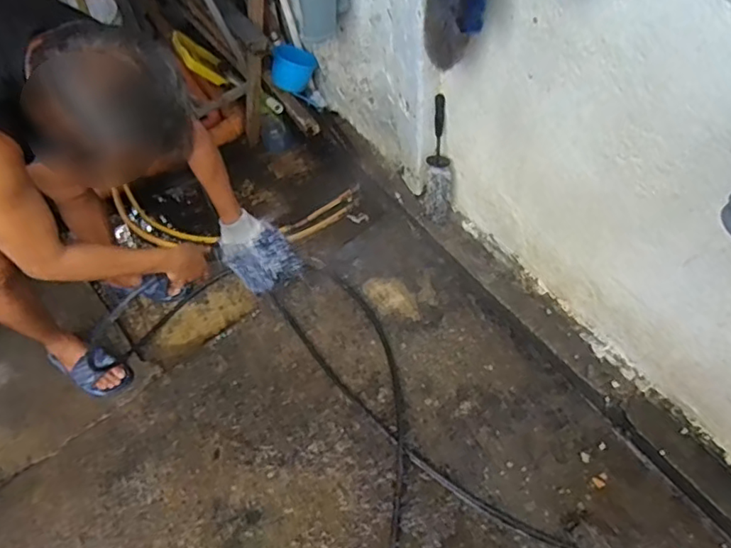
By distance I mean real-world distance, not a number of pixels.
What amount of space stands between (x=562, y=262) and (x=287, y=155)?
100.1 centimetres

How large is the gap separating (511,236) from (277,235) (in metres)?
0.616

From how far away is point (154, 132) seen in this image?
0.777 metres

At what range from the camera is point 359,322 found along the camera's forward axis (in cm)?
156.6

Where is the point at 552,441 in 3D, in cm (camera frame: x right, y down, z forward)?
(45.8, 40.9, 137.6)

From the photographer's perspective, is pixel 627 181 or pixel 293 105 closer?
pixel 627 181

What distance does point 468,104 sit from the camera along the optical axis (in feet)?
4.415

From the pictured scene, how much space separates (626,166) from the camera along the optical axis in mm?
1050

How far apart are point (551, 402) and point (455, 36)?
90.2 cm

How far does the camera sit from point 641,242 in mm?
1133

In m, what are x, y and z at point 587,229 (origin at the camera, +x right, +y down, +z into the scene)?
(0.496, -0.100, 1.238)

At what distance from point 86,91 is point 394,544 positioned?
1.087 m

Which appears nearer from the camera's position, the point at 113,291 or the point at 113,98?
the point at 113,98

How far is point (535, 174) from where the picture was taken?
128.2 cm

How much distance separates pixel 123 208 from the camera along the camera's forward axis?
6.099ft

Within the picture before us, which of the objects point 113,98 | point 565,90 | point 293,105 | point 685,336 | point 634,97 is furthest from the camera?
point 293,105

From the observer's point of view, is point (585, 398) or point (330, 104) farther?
point (330, 104)

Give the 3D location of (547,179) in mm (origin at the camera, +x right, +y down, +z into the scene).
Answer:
(411, -215, 1256)

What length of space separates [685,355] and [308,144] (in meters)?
1.292

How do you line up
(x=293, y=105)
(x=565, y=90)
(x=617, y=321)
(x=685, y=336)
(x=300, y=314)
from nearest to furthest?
(x=565, y=90)
(x=685, y=336)
(x=617, y=321)
(x=300, y=314)
(x=293, y=105)

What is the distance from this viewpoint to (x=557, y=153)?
1180 millimetres

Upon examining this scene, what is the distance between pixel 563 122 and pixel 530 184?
0.227 m

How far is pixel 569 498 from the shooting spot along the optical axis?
1309mm
